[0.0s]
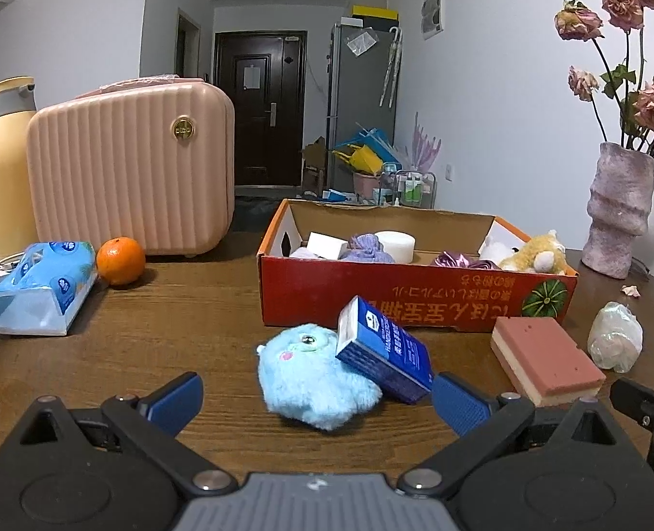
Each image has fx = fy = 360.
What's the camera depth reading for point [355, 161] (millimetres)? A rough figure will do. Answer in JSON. {"value_mm": 2643}
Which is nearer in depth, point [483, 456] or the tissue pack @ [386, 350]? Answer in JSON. {"value": "point [483, 456]"}
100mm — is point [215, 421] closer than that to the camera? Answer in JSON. {"value": false}
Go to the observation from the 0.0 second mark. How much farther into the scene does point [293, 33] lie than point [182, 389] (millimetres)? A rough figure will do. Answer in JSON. {"value_mm": 3831}
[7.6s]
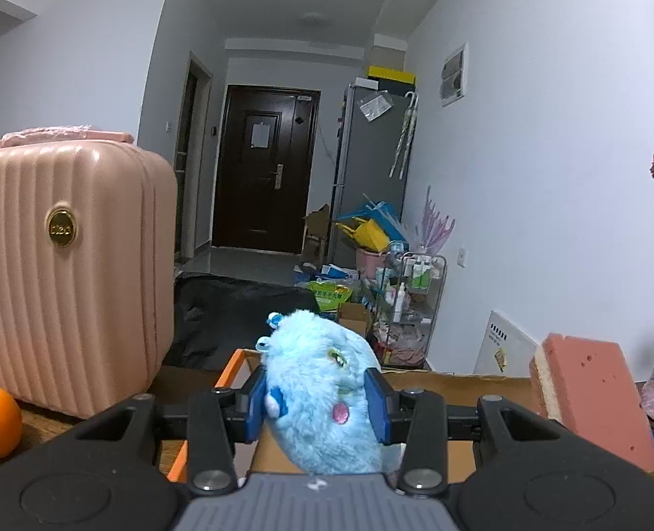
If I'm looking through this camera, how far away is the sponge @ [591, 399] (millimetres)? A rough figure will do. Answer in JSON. {"value_mm": 151}
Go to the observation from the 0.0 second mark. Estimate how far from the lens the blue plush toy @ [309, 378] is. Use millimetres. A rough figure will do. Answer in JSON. {"value_mm": 221}
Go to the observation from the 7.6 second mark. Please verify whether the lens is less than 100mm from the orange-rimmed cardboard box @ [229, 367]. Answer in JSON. {"value": false}
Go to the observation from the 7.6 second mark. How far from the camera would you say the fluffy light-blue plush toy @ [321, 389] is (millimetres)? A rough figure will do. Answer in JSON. {"value_mm": 128}
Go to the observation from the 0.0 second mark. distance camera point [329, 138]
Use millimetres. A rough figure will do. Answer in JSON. {"value_mm": 2936}
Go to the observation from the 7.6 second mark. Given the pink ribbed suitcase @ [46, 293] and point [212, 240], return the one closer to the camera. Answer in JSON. {"value": "pink ribbed suitcase @ [46, 293]"}
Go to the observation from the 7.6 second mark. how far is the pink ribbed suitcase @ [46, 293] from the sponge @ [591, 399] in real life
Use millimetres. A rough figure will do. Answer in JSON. {"value_mm": 365}
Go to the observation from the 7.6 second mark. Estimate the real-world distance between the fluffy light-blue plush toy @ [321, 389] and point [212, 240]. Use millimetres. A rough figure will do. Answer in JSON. {"value_mm": 4715}
